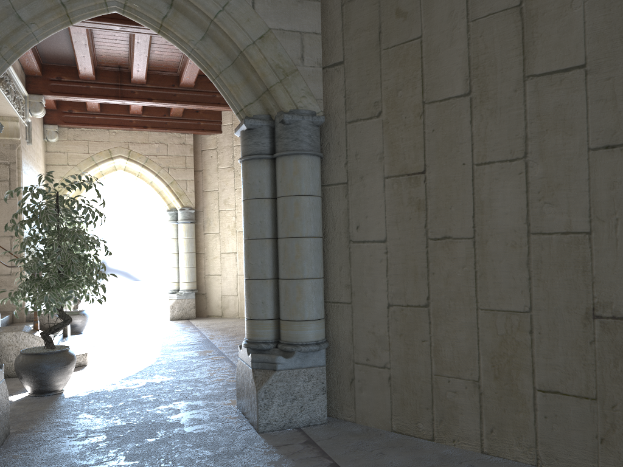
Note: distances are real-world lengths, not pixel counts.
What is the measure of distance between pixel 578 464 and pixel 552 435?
0.47ft

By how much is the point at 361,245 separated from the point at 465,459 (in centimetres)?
120

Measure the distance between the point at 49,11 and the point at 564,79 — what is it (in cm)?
249

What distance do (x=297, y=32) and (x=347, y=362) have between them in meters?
1.88

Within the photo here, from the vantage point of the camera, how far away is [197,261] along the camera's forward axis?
880 centimetres

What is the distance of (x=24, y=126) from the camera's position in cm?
618

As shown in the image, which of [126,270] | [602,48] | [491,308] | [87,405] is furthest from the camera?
[126,270]

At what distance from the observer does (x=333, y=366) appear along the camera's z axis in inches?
124

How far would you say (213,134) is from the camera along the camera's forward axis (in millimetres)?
8581

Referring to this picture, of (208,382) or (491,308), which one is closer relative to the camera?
(491,308)

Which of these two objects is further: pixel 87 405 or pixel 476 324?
pixel 87 405

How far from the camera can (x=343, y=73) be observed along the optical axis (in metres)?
3.05

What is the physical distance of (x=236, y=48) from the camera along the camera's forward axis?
2969 millimetres

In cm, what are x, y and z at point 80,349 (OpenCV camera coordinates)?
(-222, 87, 516)

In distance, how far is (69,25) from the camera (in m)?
2.85

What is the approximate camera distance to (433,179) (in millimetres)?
2675

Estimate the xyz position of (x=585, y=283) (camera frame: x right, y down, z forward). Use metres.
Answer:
(1.13, 0.10, 2.22)

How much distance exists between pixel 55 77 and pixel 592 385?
21.4 ft

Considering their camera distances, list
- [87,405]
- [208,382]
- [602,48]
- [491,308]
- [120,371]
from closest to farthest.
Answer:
1. [602,48]
2. [491,308]
3. [87,405]
4. [208,382]
5. [120,371]

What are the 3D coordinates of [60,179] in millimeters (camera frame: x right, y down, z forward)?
(-3681, -1167, 7904)

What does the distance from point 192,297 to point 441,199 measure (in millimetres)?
6433

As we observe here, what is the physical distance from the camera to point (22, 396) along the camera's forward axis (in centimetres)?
384

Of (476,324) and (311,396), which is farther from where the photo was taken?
(311,396)
